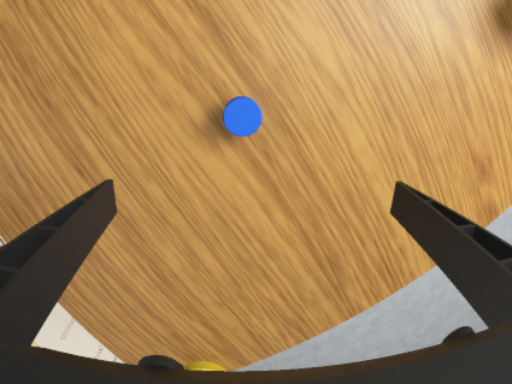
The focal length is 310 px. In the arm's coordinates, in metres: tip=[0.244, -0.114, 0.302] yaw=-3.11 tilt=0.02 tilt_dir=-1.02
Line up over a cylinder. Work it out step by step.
Cylinder: at (242, 116)
Where the gripper would land: (243, 115)
Gap right in the image ~ -0.001 m
Gap up in the image ~ -0.001 m
Image right, in the arm's axes = (cos(yaw), sin(yaw)) = (cos(-3.11), sin(-3.11)) = (-1.000, -0.032)
Image up, in the arm's axes = (-sin(yaw), cos(yaw)) = (0.032, -1.000)
Move = gap right * image right + gap up * image up = -0.001 * (-1.000, -0.032) + (-0.001) * (0.032, -1.000) = (0.001, 0.001) m
Goal = tip + move = (0.244, -0.114) + (0.001, 0.001) = (0.245, -0.113) m
Distance to move = sqrt(0.001**2 + 0.001**2) = 0.001 m
Lined up before moving (within 0.02 m)? 0.001 < 0.02, so yes
